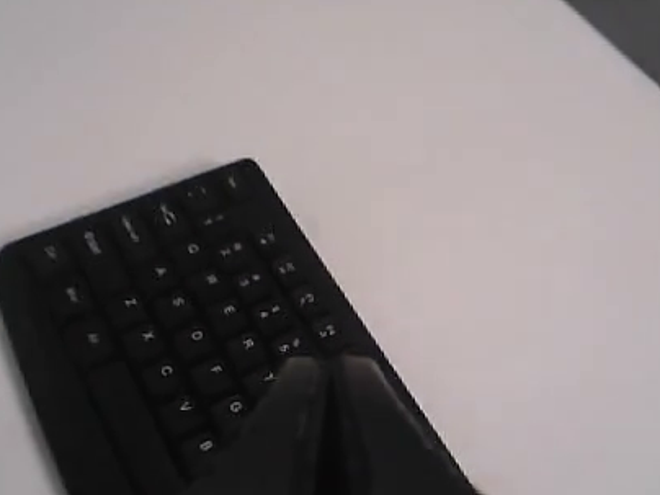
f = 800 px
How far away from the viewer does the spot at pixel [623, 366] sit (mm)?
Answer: Approx. 429 millimetres
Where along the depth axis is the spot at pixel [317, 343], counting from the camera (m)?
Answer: Approx. 0.375 metres
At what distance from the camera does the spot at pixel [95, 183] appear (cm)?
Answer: Approx. 42.3 centimetres
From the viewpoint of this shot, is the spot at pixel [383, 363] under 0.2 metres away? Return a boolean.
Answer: False
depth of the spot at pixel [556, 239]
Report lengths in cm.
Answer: Approx. 46.7 centimetres
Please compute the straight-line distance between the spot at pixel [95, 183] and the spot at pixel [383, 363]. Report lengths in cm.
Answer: Approx. 17.8 centimetres
